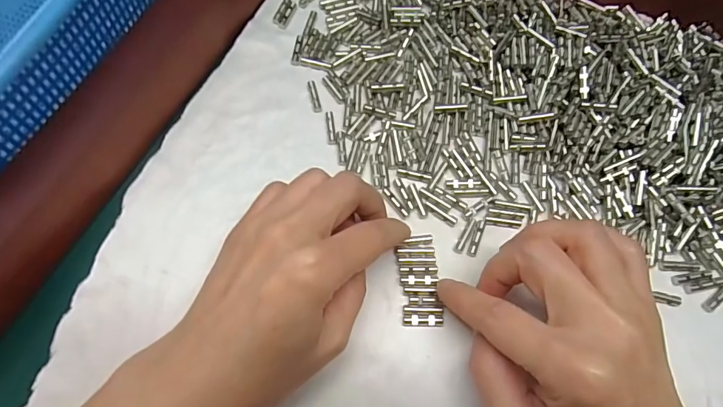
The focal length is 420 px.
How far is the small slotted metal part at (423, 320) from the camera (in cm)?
21.2
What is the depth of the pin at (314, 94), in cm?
25.7
